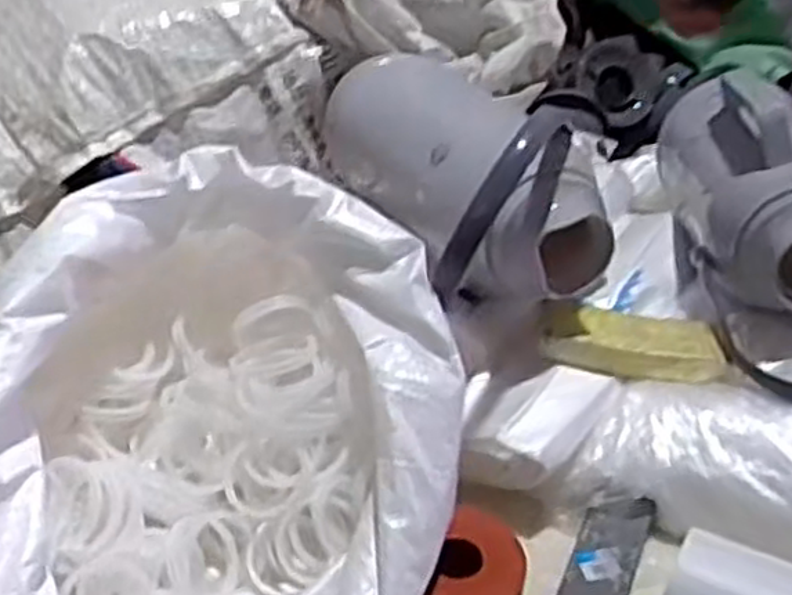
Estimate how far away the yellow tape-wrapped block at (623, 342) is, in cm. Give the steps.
Edges: (542, 331), (726, 361)
Physical span ≈ 15.8 cm
Apparent span = √((726 − 542)² + (361 − 331)²) = 186 px
Focal length ≈ 930 px
Distance from the camera = focal length × physical span ÷ apparent span = 930 × 15.8 ÷ 186 = 79.0 cm
